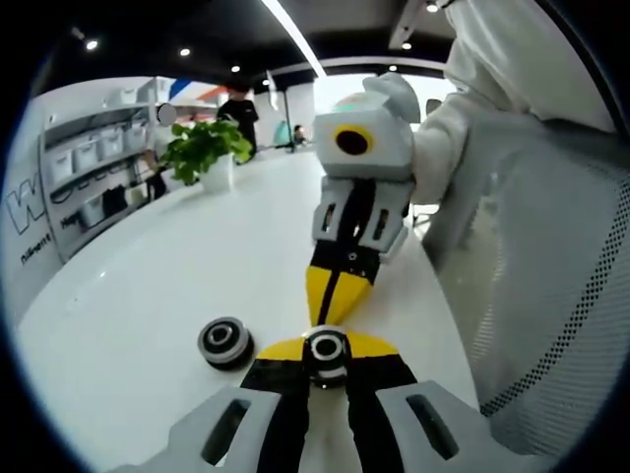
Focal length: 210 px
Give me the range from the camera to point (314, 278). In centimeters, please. Roughly 15.2 cm.
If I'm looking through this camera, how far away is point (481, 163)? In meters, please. Somewhere near 0.179 m.
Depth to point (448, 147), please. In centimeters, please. Estimated at 19.5 cm.
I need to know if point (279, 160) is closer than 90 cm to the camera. Nope
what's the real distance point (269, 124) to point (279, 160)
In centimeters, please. It comes to 406.9 cm.
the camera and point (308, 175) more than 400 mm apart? Yep
